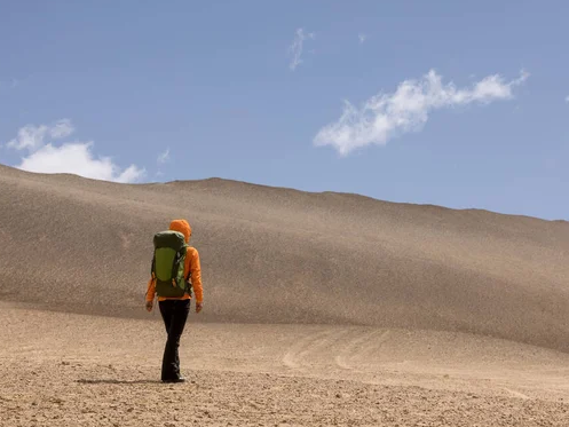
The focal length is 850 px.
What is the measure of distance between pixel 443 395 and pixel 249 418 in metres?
3.19

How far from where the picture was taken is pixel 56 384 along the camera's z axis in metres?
9.41

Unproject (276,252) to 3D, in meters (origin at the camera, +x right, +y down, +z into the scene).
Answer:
(-0.28, 1.36, 29.65)

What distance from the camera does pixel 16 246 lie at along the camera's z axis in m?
27.8

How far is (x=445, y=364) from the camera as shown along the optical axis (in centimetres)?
1847

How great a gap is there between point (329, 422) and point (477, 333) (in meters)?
17.5

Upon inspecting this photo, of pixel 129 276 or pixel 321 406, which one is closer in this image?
pixel 321 406

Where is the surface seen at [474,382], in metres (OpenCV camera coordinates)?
(2.97, 2.65, 13.18)

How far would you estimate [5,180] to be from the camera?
3391 centimetres

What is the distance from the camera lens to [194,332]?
21070 mm

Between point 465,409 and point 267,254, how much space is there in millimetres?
20583

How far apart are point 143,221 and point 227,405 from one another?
23.7 m

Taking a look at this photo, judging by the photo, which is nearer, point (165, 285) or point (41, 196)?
point (165, 285)

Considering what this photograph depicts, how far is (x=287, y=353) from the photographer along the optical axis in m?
18.2

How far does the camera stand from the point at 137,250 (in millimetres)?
28900

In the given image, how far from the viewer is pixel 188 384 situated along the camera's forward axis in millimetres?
9886

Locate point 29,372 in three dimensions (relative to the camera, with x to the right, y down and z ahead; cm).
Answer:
(-309, 193, 1031)

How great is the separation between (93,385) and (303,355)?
8.83 metres

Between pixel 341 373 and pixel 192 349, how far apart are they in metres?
5.23

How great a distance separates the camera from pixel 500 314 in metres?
26.1

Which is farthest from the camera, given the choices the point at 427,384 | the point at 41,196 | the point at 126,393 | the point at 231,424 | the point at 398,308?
the point at 41,196

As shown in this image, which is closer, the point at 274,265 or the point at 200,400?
the point at 200,400

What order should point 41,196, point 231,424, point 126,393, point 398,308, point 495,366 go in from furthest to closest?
point 41,196, point 398,308, point 495,366, point 126,393, point 231,424
